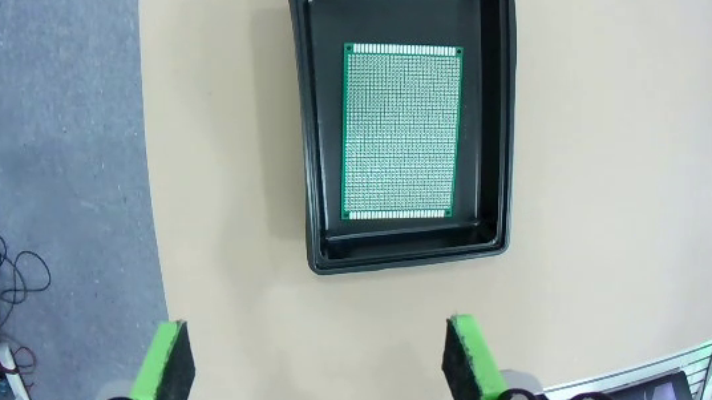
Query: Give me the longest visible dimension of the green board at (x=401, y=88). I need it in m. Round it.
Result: 0.12 m
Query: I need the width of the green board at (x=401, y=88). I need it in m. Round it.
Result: 0.08 m
